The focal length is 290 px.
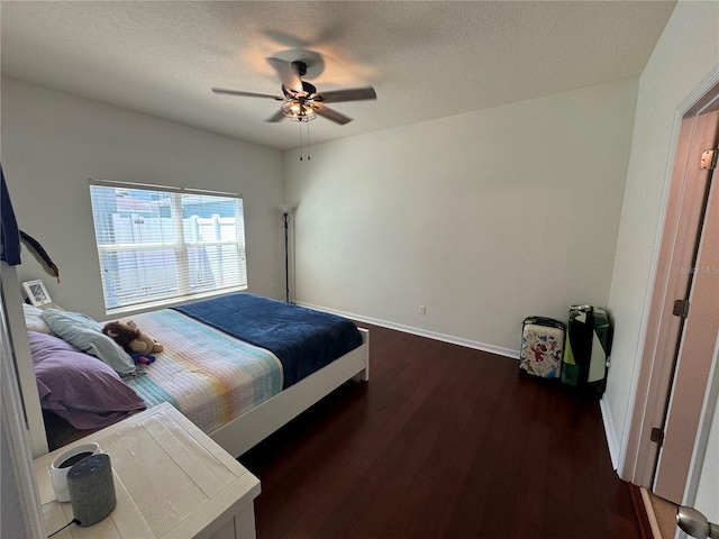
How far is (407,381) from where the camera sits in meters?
2.67

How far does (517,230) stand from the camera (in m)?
2.98

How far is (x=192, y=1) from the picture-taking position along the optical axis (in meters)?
1.61

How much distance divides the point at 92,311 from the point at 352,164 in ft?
11.4

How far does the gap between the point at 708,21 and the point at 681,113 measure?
13.5 inches

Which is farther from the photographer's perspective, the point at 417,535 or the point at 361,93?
the point at 361,93

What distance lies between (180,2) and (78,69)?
139 cm

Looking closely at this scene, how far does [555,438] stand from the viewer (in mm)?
1970

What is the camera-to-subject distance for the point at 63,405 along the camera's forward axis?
1.17m

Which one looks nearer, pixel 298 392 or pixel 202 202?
pixel 298 392

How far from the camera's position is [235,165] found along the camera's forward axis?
13.7ft

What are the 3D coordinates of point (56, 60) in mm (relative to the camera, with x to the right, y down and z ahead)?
(-2247, -1555, 2160)

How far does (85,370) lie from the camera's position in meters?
1.27

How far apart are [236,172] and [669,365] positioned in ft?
15.5

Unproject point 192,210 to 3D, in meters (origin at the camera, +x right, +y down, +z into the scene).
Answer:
(-2.22, -0.79, 3.88)

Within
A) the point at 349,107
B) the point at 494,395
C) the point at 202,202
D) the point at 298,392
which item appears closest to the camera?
the point at 298,392

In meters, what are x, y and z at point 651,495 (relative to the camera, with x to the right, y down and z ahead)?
(1.55, 1.20, 1.55)

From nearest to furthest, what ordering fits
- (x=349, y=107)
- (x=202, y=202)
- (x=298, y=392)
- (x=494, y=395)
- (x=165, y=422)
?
1. (x=165, y=422)
2. (x=298, y=392)
3. (x=494, y=395)
4. (x=349, y=107)
5. (x=202, y=202)

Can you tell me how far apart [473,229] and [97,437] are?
10.8ft

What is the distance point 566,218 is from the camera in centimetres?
273

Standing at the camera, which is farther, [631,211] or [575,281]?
[575,281]

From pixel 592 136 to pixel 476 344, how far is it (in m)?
2.28

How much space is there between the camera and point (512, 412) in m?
2.23
